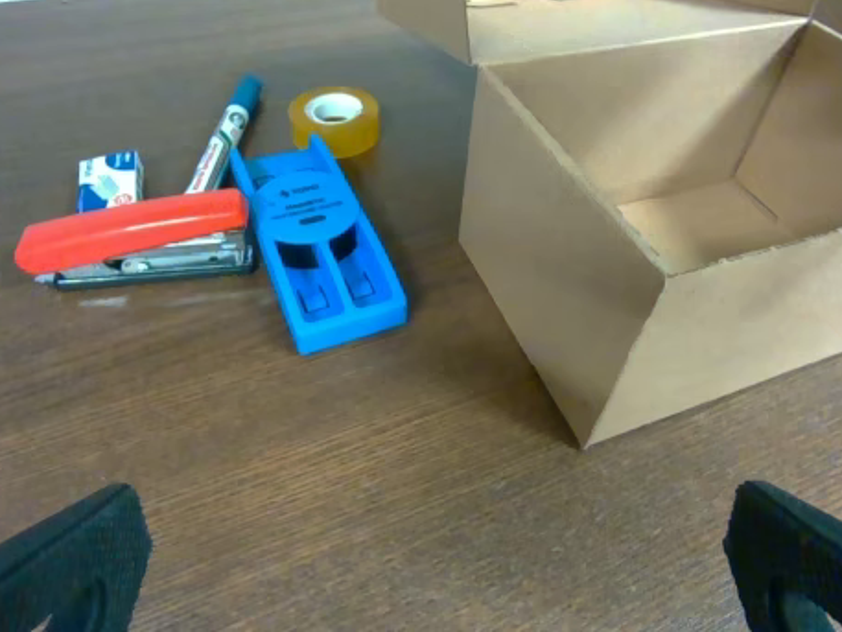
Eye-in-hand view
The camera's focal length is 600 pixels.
If the stapler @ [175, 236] were packed so it is in the same image column as the yellow tape roll, would that mean pushing it right?
(A) yes
(B) no
Answer: (A) yes
If a crop mistakenly cut the stapler out of the photo, which half was removed, right or left?
(A) right
(B) left
Answer: (B) left
With y measured upward from the image's bottom edge, which of the yellow tape roll or the stapler comes first when sorting by y ascending?
(A) the stapler
(B) the yellow tape roll
Answer: (A) the stapler
